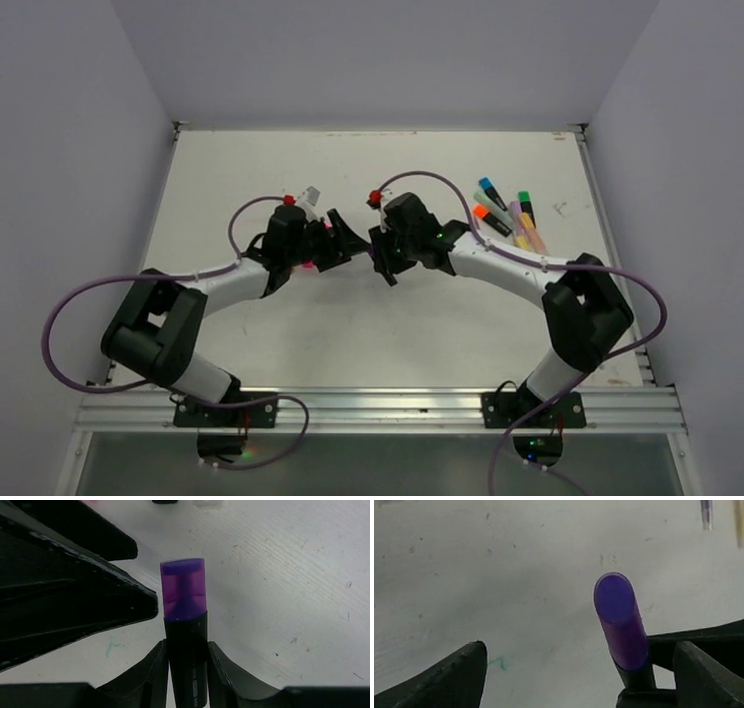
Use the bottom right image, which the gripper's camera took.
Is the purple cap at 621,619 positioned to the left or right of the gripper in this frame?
right
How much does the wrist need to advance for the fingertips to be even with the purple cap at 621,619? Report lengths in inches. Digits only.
0.3
